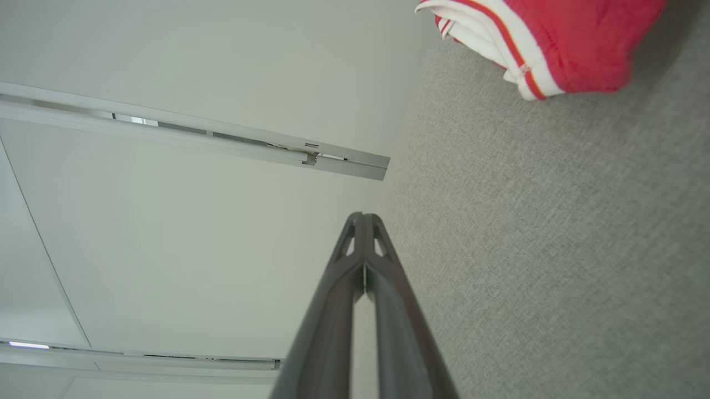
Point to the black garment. I can't answer that: there isn't a black garment in the photo.
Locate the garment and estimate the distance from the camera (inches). (x=555, y=38), 4.2 inches
